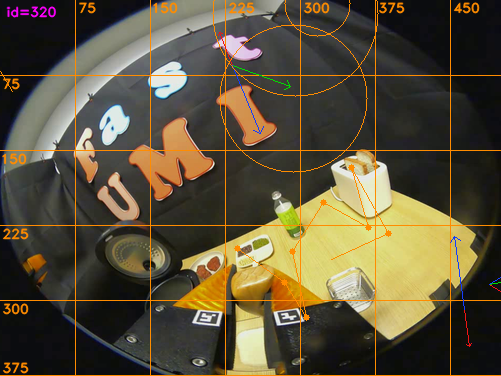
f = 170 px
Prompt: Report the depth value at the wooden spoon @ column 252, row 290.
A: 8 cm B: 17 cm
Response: A

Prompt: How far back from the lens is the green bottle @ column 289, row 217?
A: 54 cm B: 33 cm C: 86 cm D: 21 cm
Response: A

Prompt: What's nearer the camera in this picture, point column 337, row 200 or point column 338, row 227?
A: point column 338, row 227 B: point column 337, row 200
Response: A

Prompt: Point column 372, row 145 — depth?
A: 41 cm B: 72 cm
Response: B

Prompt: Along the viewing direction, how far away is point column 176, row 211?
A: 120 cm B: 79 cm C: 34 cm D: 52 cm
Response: B

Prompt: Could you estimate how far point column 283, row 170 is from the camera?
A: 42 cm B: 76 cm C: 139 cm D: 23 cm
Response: B

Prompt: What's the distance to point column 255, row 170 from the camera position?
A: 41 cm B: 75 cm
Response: B

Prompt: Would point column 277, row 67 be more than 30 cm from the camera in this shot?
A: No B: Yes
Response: B

